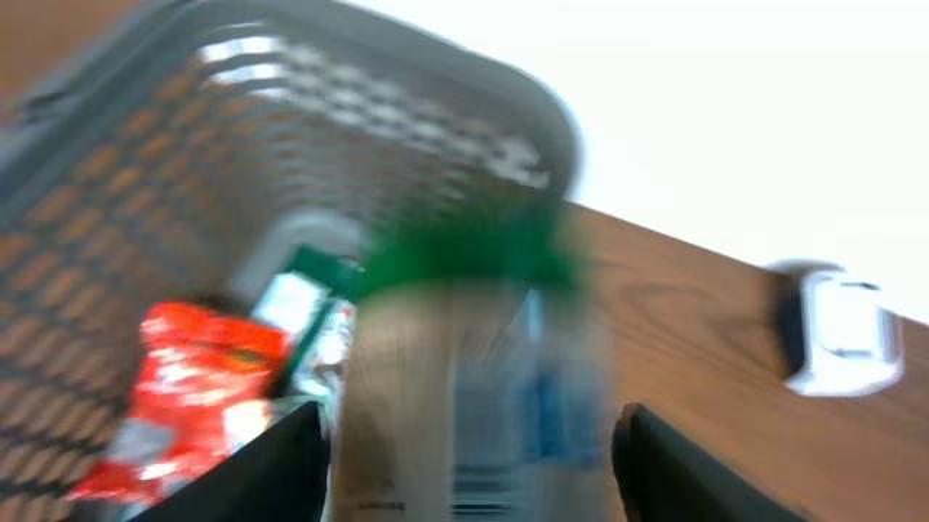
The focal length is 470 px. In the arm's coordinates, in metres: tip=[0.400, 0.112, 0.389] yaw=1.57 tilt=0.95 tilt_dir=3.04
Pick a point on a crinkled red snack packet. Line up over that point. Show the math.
Crinkled red snack packet: at (214, 354)
Spot straight below the gripper: (405, 490)
Error right in the picture ≈ -0.173 m
Error up in the picture ≈ 0.099 m
Picture right, in the arm's axes = (cos(yaw), sin(yaw)) = (cos(1.57), sin(1.57)) = (0.001, 1.000)
Picture up, in the arm's axes = (-sin(yaw), cos(yaw)) = (-1.000, 0.001)
Move = error right × picture right + error up × picture up = -0.173 × (0.001, 1.000) + 0.099 × (-1.000, 0.001) = (-0.099, -0.173) m
Goal = tip + move = (0.400, 0.112) + (-0.099, -0.173) = (0.301, -0.061) m
Distance to move = √((-0.099)² + (-0.173)²) = 0.199 m
Lined up already (within 0.02 m)? 0.199 ≥ 0.02, so no
